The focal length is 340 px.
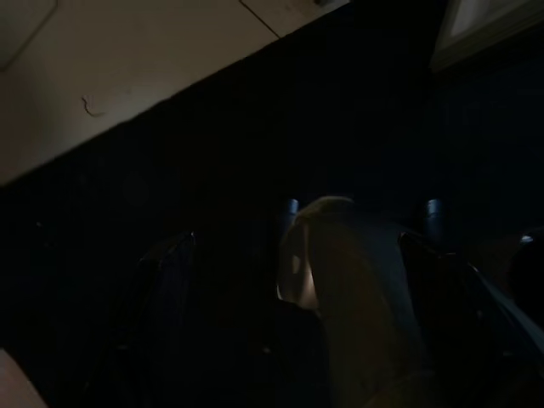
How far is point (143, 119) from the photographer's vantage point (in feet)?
1.933

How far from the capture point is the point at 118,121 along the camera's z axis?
0.592 meters

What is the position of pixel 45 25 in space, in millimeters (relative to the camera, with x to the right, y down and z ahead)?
(-385, -306, 566)

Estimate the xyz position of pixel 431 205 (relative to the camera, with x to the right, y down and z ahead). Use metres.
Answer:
(0.294, -0.002, 0.632)

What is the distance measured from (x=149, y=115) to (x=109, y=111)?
71 mm

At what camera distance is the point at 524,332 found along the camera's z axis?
2.60 inches

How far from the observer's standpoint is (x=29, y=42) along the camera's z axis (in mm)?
568

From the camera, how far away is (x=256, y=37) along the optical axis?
59.3 cm

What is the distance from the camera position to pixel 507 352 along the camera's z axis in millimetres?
64

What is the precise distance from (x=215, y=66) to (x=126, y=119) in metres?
0.181

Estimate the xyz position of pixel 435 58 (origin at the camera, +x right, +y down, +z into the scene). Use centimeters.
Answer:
(28.4, -26.0, 59.1)

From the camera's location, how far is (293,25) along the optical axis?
0.600m

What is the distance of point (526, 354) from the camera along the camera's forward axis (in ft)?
0.207

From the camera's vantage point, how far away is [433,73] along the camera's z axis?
60.1cm
